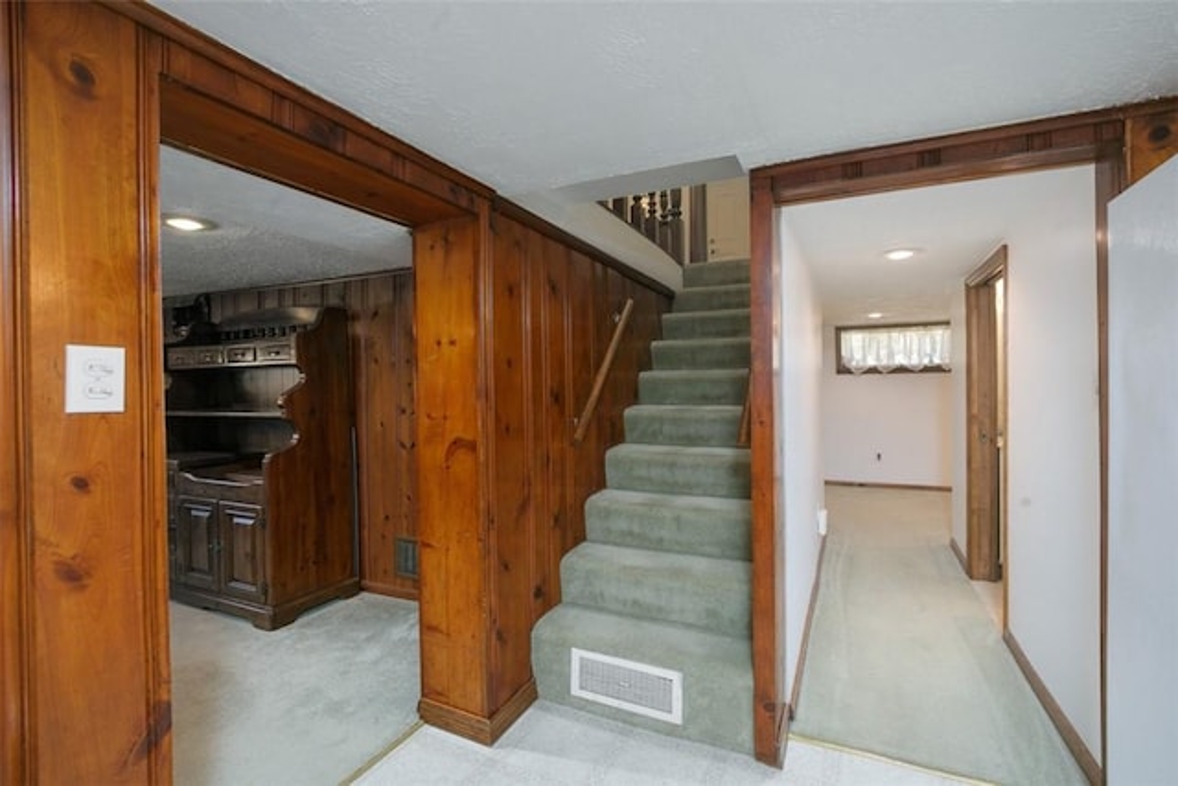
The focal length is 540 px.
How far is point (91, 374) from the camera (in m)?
0.961
